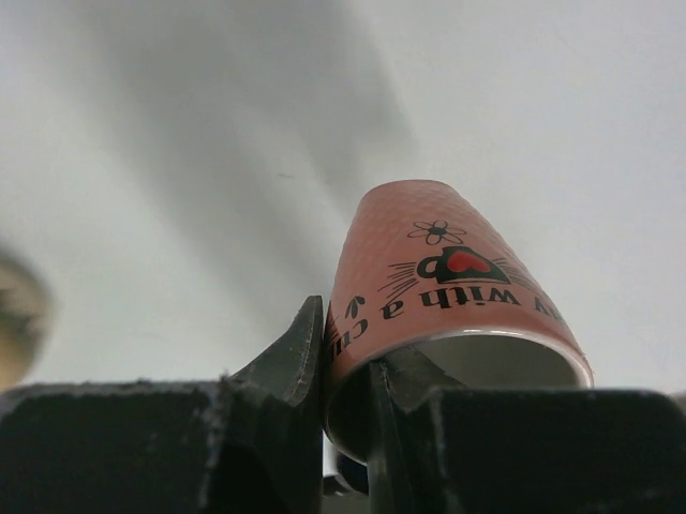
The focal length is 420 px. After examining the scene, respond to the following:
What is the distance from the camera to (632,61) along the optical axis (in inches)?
8.05

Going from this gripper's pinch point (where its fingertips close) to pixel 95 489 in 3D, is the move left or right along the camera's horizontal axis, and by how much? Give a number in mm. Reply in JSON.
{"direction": "left", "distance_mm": 17}

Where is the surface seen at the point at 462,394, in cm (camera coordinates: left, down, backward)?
(-0.9, 1.1, -3.4)

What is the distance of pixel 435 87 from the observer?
21.9 centimetres

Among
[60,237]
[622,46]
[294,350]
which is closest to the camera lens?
[294,350]

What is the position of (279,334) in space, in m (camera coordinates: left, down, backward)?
(0.052, 0.057, -0.319)

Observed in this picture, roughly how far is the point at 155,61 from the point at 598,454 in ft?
0.855

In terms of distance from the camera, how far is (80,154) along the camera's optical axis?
0.258m

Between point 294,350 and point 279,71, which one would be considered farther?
point 279,71

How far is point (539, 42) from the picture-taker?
204 mm

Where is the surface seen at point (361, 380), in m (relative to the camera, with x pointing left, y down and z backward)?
(-0.003, 0.029, -0.100)

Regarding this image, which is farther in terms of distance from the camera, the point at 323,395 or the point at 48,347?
the point at 48,347

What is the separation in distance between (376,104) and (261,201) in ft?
0.303

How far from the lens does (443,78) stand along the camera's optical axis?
0.710ft

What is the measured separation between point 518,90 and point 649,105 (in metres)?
0.068

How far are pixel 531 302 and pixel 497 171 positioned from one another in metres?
0.163

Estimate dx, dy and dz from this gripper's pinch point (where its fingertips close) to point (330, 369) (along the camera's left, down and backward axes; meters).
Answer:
(0.003, 0.010, 0.048)

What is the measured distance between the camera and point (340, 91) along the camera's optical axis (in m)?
0.224

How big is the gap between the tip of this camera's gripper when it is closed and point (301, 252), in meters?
0.135

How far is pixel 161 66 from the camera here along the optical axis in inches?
8.93

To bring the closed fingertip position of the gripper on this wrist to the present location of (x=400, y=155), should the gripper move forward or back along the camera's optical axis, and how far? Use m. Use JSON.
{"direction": "forward", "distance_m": 0.090}

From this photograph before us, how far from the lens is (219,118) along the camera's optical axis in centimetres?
23.8

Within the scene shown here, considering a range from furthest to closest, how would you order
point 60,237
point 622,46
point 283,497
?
point 60,237 → point 622,46 → point 283,497

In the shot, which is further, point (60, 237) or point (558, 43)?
point (60, 237)

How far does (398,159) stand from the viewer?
24.1 centimetres

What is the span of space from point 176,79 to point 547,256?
24.4 cm

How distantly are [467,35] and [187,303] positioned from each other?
253 mm
